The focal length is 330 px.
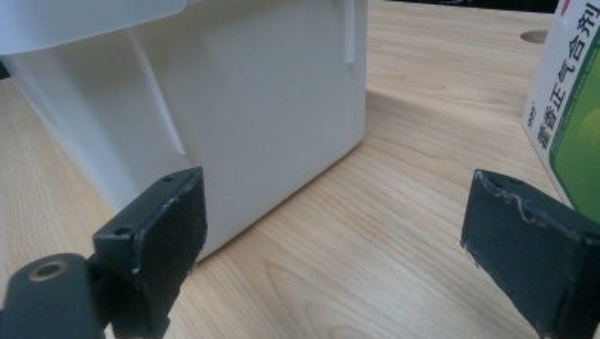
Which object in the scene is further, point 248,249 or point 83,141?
point 248,249

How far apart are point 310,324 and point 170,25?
4.99 inches

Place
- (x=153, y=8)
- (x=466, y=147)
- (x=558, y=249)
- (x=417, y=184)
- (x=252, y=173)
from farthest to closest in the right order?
(x=466, y=147) > (x=417, y=184) > (x=252, y=173) > (x=153, y=8) > (x=558, y=249)

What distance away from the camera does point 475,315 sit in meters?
0.134

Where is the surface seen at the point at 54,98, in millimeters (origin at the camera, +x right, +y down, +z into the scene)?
(-74, -22, 100)

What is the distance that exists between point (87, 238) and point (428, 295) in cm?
19.1

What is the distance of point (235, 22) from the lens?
0.420 feet

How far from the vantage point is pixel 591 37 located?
15.3 cm

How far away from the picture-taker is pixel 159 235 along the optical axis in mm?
70

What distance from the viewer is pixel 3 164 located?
28.2cm

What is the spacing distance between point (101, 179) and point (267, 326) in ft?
0.293

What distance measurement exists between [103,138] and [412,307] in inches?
5.38

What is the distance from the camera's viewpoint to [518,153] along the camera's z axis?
211 millimetres

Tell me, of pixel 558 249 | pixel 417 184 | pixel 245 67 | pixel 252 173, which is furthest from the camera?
pixel 417 184

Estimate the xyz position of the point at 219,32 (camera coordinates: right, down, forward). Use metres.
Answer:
(-0.030, -0.051, 0.125)

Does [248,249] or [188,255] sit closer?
[188,255]

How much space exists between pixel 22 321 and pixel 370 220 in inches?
6.10

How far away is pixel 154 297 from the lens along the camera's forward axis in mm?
67

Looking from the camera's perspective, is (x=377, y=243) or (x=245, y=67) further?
(x=377, y=243)

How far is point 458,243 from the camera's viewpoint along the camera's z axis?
16.3 cm

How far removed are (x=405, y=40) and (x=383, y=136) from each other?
8.43 inches

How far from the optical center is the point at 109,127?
11.1 cm

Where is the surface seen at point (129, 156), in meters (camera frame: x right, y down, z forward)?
(-0.062, -0.005, 0.120)
